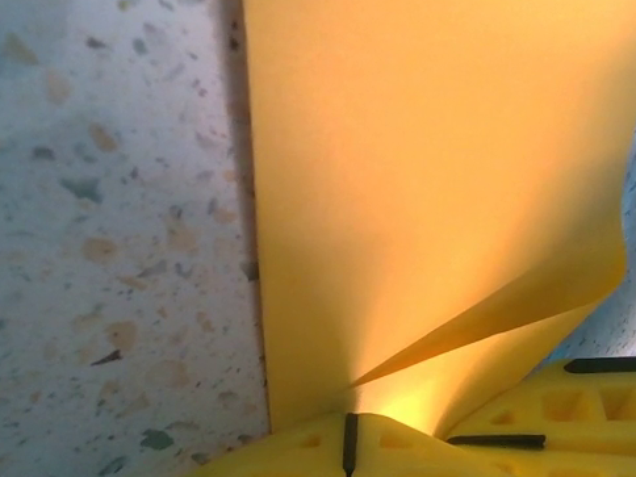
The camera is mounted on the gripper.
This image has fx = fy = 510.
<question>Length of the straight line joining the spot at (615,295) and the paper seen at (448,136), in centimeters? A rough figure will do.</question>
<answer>Estimated: 11 cm.</answer>
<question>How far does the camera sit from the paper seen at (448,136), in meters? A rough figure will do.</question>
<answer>It's roughly 0.08 m from the lens.</answer>
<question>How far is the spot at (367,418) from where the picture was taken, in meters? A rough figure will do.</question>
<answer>The camera is 0.08 m from the spot at (367,418).</answer>
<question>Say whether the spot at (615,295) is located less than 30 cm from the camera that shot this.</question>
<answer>Yes.</answer>
